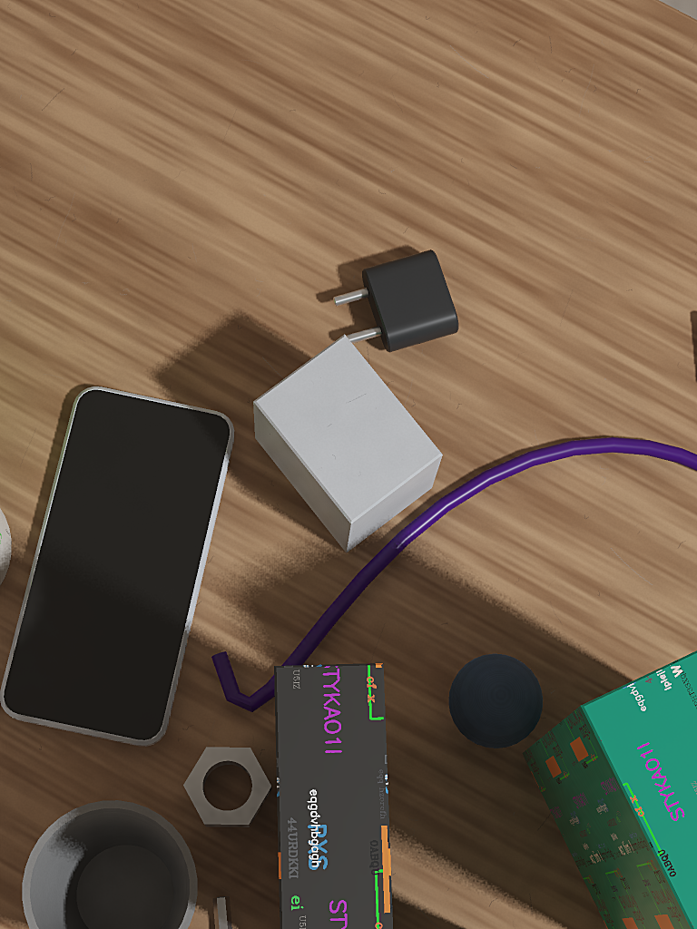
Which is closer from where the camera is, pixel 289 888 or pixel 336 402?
pixel 289 888

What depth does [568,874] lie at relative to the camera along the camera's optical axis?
82.0 cm

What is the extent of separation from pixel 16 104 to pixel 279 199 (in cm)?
13.1

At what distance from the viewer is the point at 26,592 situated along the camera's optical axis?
834 millimetres

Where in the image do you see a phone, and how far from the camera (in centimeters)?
[118,567], 83.7 centimeters

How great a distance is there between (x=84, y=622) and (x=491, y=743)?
0.182m

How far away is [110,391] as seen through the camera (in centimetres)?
85.7

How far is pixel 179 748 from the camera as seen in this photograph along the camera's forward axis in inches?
32.57

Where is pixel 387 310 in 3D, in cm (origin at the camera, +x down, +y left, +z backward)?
(-6.9, -1.7, -86.0)

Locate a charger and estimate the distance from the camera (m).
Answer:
(406,302), 0.861 m

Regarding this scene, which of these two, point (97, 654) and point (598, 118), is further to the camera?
point (598, 118)

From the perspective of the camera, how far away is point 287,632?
0.841 meters

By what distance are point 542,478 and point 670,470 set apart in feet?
0.190

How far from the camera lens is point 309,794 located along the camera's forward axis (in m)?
0.649

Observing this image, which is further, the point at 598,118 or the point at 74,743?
the point at 598,118

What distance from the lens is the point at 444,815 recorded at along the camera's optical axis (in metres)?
0.824

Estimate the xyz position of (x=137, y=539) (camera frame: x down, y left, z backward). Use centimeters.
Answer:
(3.3, 9.2, -84.1)

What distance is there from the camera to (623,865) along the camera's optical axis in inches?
28.36

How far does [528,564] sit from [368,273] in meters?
0.149
